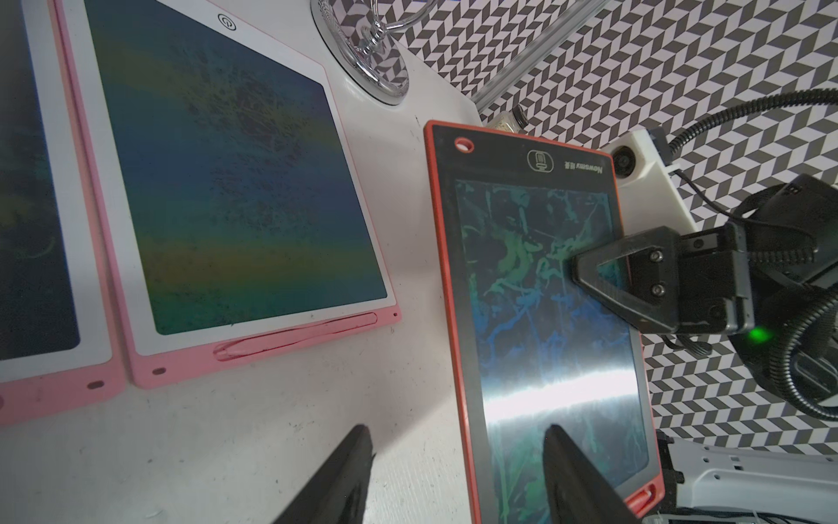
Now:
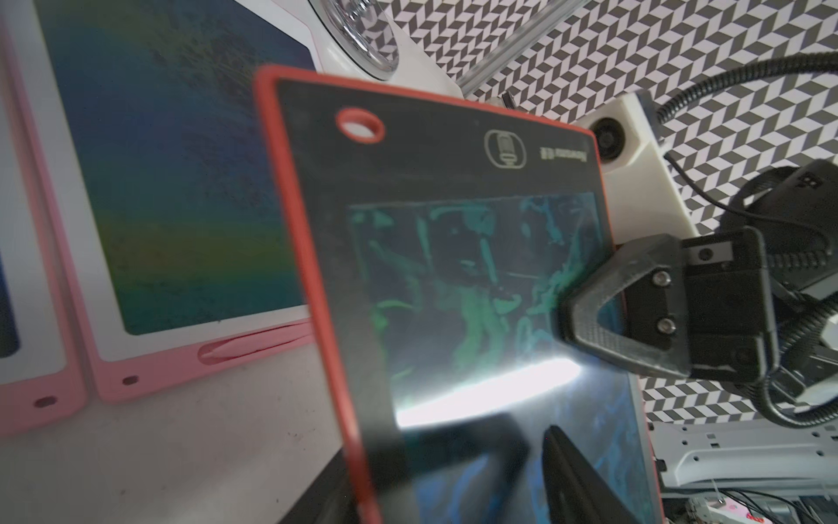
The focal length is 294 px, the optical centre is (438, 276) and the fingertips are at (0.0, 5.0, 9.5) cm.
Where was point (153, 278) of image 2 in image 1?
[180, 289]
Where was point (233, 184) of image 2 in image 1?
[249, 208]
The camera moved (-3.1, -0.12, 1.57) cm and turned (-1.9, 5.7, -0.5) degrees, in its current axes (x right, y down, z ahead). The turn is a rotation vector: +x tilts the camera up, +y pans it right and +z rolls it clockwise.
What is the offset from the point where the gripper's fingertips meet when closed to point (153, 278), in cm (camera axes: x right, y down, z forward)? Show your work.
Match in image 1: (180, 289)
Lens distortion: small
Corrected for the turn = (180, 289) rotated by (1.9, -5.7, 0.5) degrees = (123, 277)
Parallax in x = 123 - 153 = -30 px
Pixels from centre = 123 - 438 = -315 px
Depth = (focal length * move right - pixels from centre * move ahead) / parallax = (294 * (-3.1) - (-315) * 1.57) / (-30) = (-911.4 - (-494.55)) / (-30) = -416.85 / (-30) = 13.9 cm
Right of the camera = (x - centre x) * depth / focal length = (153 - 438) * 13.9 / 294 = -13.5 cm
Down from the camera = (y - centre y) * depth / focal length = (278 - 276) * 13.9 / 294 = 0.1 cm
Offset = (right, down, depth) - fingertips = (-13.5, 0.1, 13.9) - (0.0, 5.0, 9.5) = (-13.5, -4.9, 4.4) cm
Between the fingers? no
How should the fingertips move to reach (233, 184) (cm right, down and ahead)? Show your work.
Match in image 1: (249, 208)
Lens distortion: small
Corrected for the turn = (249, 208) rotated by (1.9, -5.7, 0.5) degrees = (203, 190)
Parallax in x = 203 - 233 = -30 px
Pixels from centre = 203 - 438 = -235 px
Depth = (focal length * move right - pixels from centre * move ahead) / parallax = (294 * (-3.1) - (-235) * 1.57) / (-30) = (-911.4 - (-368.95)) / (-30) = -542.45 / (-30) = 18.1 cm
Right of the camera: about -12.7 cm
Down from the camera: about -5.4 cm
Offset = (right, down, depth) - fingertips = (-12.7, -5.4, 18.1) - (0.0, 5.0, 9.5) = (-12.7, -10.4, 8.6) cm
Between the fingers? no
